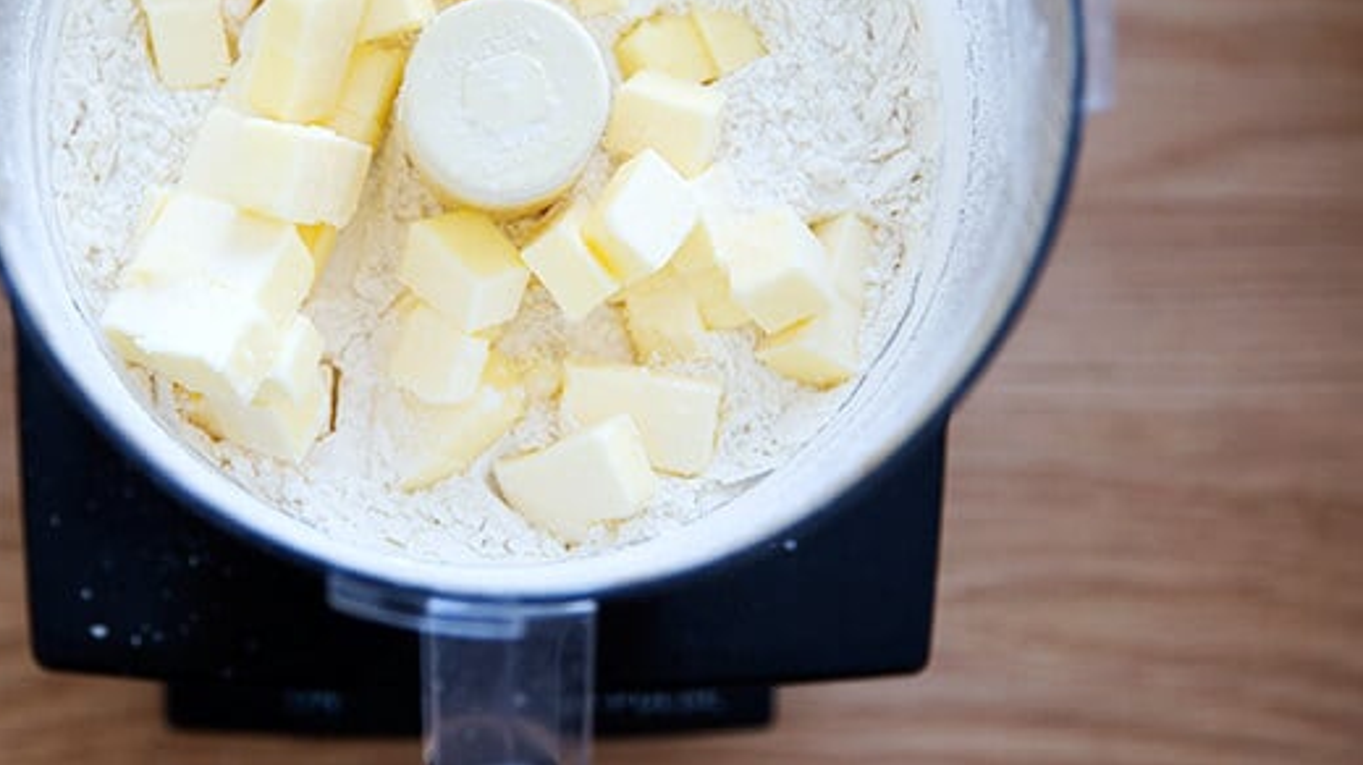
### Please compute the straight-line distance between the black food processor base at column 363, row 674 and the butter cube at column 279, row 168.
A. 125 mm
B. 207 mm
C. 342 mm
A.

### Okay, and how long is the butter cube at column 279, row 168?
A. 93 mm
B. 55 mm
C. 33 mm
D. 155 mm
C.

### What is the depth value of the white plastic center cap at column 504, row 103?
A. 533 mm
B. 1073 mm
A.

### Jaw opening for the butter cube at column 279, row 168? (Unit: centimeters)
1.8 cm

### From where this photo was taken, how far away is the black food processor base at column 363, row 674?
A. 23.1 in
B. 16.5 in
A.

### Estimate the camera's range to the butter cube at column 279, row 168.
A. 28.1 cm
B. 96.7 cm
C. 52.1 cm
C.

